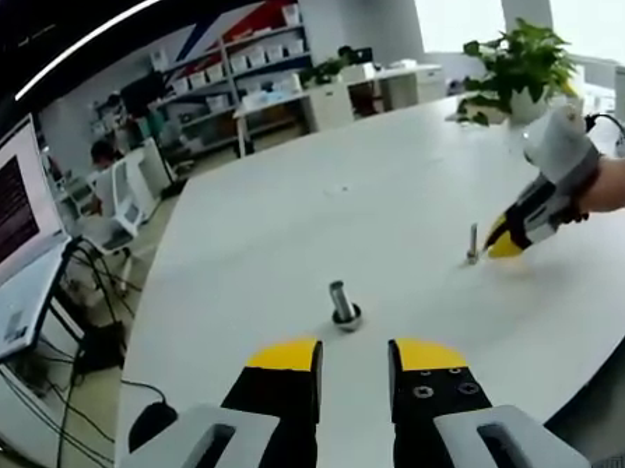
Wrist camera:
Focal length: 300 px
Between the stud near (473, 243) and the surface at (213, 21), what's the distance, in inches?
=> About 237.0 inches.
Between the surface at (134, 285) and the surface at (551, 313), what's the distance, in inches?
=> About 101.6 inches.
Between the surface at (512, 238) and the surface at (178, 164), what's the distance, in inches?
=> About 194.8 inches.
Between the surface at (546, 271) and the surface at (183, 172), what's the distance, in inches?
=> About 190.0 inches.
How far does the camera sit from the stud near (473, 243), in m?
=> About 0.353 meters.
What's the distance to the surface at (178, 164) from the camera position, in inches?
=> Around 174.5 inches.
